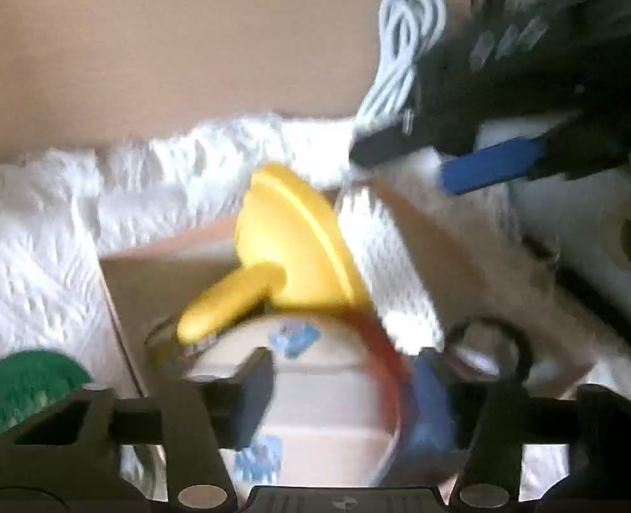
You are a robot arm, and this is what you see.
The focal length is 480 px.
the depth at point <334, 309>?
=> About 229 millimeters.
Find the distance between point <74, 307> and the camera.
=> About 282 millimeters.
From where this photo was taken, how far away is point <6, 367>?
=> About 174 millimeters.
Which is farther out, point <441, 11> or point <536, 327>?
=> Point <441, 11>.
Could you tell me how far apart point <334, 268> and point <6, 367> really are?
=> About 160 millimeters.
